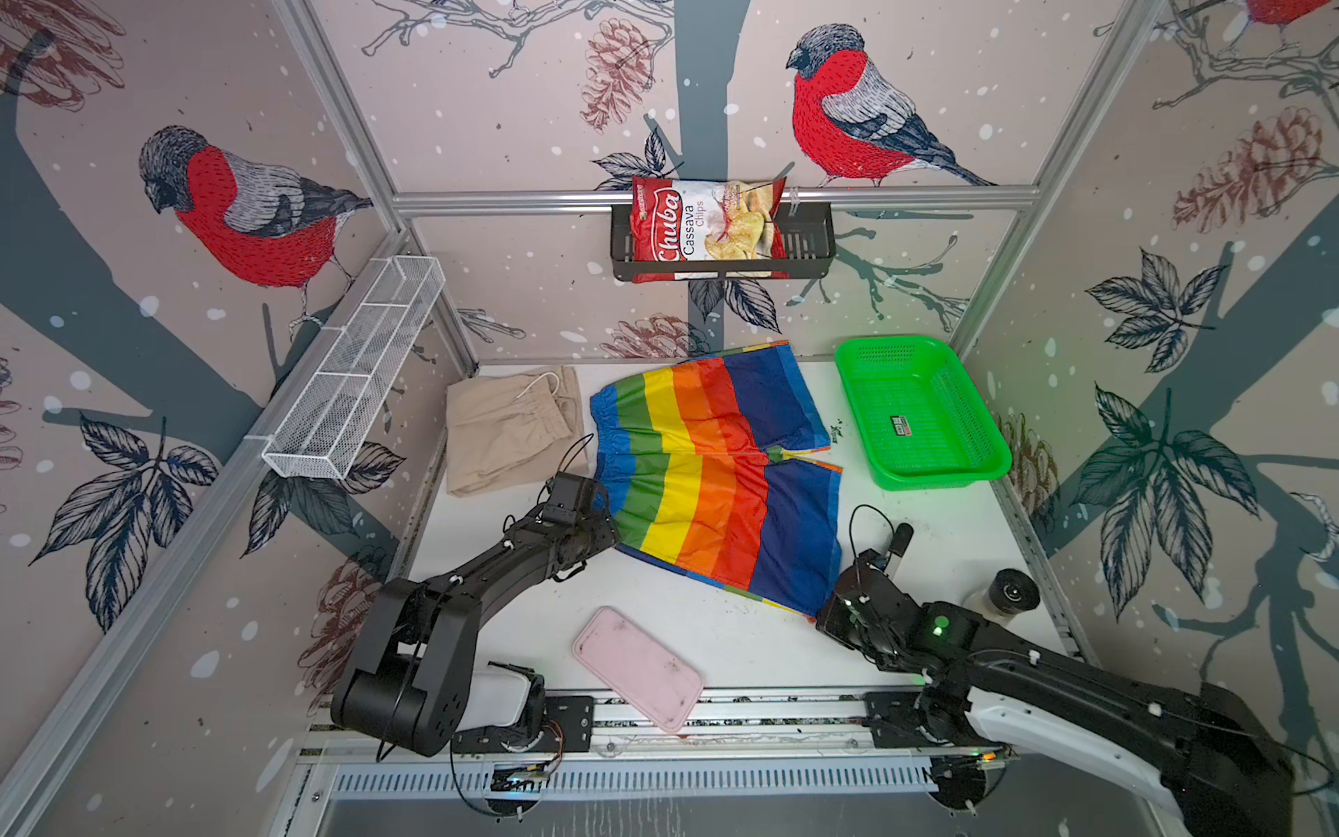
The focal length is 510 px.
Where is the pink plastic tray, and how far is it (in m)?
(634, 666), 0.776 m
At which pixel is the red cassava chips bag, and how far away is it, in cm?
(673, 219), 90.5 cm
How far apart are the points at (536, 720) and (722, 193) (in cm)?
85.0
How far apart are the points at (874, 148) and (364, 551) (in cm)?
116.1
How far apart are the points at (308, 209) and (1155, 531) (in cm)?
135.9
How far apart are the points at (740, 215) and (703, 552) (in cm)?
60.0
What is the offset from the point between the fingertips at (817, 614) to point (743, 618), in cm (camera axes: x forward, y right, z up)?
0.6, -12.3, -1.0
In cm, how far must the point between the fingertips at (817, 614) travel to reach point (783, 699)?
14.0
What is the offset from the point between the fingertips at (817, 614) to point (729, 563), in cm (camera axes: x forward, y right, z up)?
5.9, -14.2, 6.6
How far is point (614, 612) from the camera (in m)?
0.838
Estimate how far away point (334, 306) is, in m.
0.823
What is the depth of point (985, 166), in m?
0.938
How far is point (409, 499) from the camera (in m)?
1.040
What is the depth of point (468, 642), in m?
0.447
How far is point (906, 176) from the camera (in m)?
0.961
